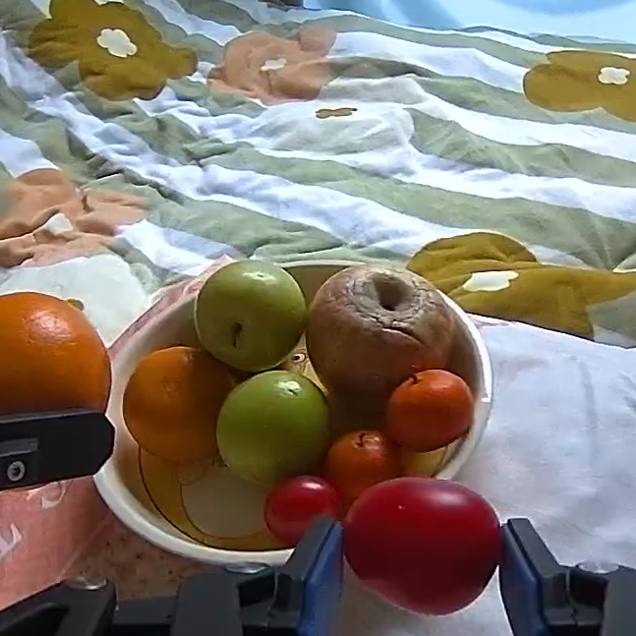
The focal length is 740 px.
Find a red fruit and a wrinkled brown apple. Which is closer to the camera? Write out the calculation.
Red fruit: pixel (425, 540), depth ≈ 13.4 cm
Wrinkled brown apple: pixel (381, 327), depth ≈ 33.3 cm
Comparison: 13.4 < 33.3
Answer: red fruit
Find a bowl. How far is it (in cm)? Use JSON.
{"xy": [201, 513], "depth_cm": 33.2}
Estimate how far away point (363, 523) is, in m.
0.139
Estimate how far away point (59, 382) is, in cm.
18.5
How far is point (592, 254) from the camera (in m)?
0.787
